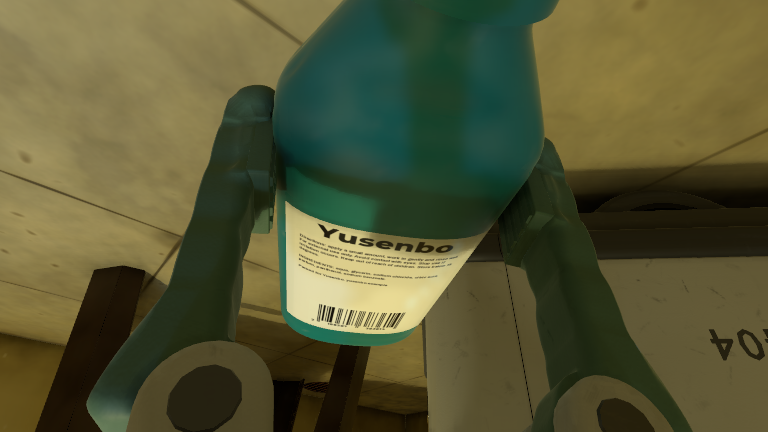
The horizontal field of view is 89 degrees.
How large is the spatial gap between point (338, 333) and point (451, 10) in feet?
0.522

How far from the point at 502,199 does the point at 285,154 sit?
0.061 metres

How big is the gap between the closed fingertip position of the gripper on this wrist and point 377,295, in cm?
5.7

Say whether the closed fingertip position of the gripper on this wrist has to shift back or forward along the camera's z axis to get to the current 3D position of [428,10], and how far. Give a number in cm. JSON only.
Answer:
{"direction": "back", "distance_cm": 6.4}

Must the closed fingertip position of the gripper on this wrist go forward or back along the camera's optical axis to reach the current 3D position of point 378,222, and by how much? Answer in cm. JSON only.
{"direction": "back", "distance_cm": 2.0}

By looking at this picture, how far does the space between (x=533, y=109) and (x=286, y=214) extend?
77 mm

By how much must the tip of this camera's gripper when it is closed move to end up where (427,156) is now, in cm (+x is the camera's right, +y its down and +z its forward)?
(0.6, 0.8, -4.1)

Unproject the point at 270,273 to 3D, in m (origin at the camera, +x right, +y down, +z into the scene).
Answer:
(-0.151, 0.077, 0.523)

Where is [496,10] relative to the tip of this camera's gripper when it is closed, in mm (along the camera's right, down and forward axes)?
(15, -12, -68)

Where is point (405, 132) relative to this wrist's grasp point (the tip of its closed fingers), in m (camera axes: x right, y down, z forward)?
(0.001, 0.003, -0.044)

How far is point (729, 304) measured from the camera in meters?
0.273

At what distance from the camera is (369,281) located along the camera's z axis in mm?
144

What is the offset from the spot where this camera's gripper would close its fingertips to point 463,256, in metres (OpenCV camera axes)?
(0.024, 0.036, 0.003)

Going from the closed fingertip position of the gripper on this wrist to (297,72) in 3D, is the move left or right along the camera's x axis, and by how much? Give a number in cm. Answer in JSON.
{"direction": "left", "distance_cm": 2.4}

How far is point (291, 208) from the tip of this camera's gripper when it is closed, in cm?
4.0

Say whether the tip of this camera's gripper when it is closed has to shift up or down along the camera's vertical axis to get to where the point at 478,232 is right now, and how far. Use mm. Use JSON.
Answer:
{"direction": "down", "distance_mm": 27}

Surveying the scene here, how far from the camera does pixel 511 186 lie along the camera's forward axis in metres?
0.107

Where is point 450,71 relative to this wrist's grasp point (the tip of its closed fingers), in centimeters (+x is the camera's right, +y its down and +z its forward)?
(0.9, -0.6, -5.8)

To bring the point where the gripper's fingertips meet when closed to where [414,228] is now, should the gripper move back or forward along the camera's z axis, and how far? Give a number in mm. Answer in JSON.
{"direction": "back", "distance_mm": 18}

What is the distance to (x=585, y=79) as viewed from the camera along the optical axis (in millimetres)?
277
